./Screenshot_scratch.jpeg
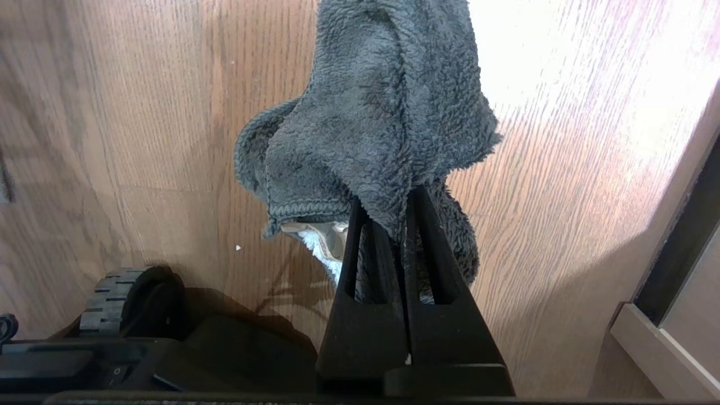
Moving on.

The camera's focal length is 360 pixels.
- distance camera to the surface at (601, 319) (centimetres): 53.8
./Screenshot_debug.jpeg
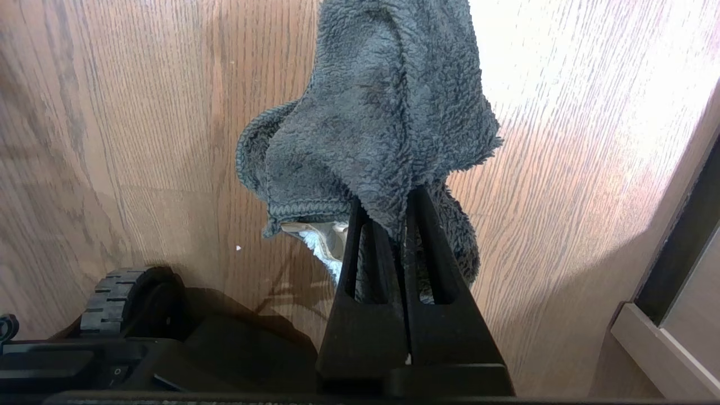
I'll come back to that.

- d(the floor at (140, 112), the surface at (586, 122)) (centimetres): 54.1
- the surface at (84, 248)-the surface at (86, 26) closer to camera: surface at (86, 26)
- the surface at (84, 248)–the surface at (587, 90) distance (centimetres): 70.7
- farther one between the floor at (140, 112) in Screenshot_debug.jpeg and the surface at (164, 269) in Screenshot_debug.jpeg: surface at (164, 269) in Screenshot_debug.jpeg
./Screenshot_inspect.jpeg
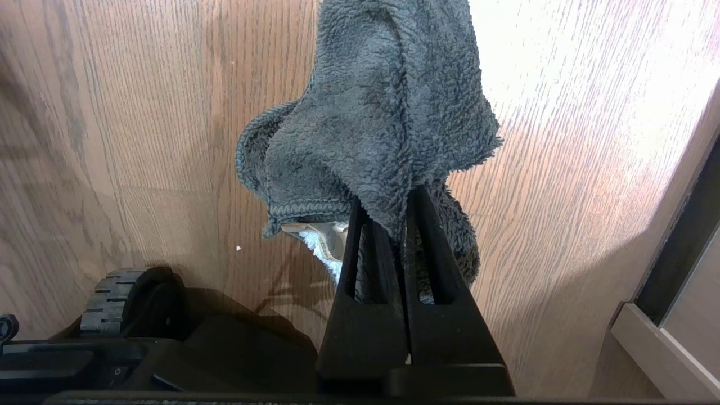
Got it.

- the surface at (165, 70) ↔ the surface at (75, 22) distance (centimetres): 10.6
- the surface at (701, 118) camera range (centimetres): 42.2
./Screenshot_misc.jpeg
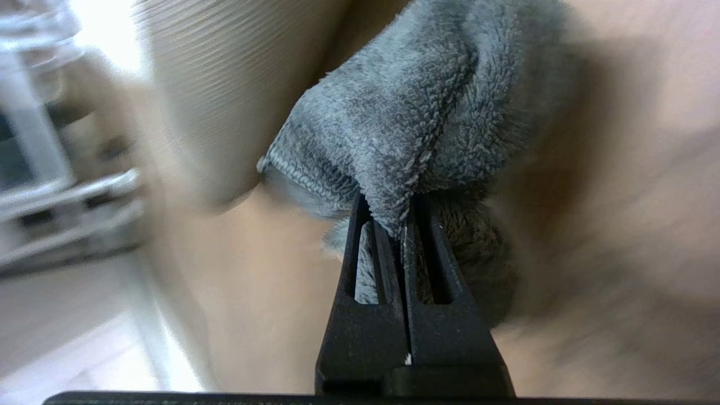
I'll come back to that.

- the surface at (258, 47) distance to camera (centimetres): 20.9
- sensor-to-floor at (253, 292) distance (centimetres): 52.4
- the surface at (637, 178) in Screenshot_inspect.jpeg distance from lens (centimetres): 45.0
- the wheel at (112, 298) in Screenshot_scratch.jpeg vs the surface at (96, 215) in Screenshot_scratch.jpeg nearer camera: wheel at (112, 298) in Screenshot_scratch.jpeg
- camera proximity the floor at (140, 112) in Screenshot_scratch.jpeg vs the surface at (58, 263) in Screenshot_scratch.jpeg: floor at (140, 112) in Screenshot_scratch.jpeg
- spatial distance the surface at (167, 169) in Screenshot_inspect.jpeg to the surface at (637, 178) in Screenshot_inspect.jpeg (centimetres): 60.2
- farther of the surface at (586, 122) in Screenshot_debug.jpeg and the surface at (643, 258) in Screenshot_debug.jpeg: surface at (643, 258) in Screenshot_debug.jpeg
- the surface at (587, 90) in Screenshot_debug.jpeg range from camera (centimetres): 41.2
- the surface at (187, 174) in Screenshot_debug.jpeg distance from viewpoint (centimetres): 48.3
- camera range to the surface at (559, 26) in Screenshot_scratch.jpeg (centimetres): 38.7
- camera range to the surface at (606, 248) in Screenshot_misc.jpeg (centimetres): 18.0
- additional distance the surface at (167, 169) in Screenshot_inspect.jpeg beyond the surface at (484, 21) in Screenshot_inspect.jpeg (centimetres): 9.4
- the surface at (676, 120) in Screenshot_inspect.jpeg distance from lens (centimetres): 42.3
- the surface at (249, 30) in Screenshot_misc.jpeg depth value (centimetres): 20.0
